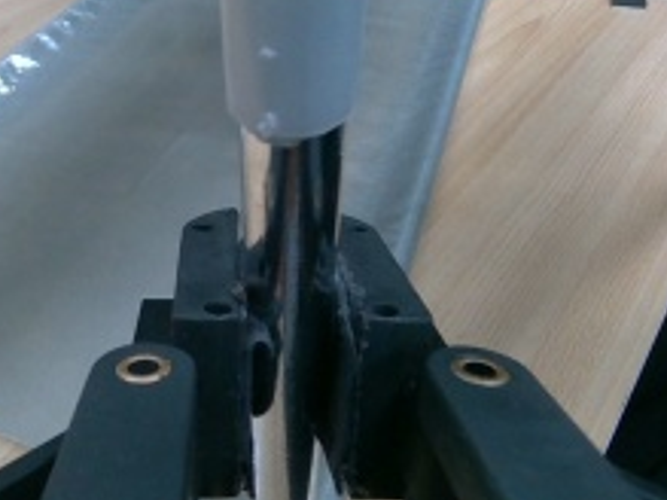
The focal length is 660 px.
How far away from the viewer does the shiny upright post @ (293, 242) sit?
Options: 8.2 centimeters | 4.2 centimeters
8.2 centimeters
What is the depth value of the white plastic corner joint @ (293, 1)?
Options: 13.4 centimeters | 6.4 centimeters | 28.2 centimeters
6.4 centimeters
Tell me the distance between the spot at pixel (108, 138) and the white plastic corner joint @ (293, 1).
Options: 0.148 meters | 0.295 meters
0.295 meters
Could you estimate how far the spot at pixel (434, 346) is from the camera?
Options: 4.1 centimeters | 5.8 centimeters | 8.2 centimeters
8.2 centimeters
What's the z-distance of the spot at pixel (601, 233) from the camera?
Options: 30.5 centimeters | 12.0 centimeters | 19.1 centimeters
30.5 centimeters
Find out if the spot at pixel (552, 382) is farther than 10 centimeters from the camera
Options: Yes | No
Yes
